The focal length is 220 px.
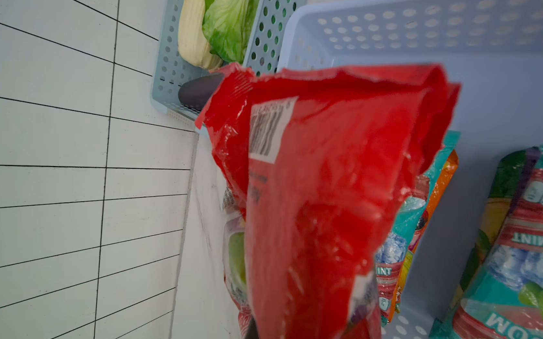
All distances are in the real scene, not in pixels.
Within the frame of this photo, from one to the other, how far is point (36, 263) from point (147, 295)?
0.208m

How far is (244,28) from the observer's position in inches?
10.06

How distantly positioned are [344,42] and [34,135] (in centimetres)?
37.9

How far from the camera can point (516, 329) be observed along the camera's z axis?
0.441 ft

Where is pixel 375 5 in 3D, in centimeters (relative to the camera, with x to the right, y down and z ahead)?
(7.3, -10.9, 15.6)

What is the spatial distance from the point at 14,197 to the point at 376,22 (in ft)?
1.412

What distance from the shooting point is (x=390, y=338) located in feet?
0.565

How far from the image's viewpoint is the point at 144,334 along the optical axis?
1.523 ft

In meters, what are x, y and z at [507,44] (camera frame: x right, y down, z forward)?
(0.175, -0.088, 0.163)

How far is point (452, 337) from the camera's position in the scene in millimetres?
158

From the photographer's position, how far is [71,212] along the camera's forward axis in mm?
316

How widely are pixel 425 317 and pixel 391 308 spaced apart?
0.181ft

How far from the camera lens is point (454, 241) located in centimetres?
19.2

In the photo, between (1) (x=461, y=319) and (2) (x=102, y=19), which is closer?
(1) (x=461, y=319)

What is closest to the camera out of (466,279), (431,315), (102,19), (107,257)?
(466,279)

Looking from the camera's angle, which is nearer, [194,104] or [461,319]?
[461,319]

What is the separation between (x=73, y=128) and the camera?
30.1cm

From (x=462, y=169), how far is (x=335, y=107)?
0.197 metres

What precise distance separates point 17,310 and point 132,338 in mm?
217

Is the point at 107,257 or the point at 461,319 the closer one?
the point at 461,319

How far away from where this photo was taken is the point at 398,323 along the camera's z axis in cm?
18.6

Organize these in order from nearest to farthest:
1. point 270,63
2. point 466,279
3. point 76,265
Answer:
point 466,279 < point 270,63 < point 76,265

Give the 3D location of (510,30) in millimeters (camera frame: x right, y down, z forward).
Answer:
(163, -89, 149)
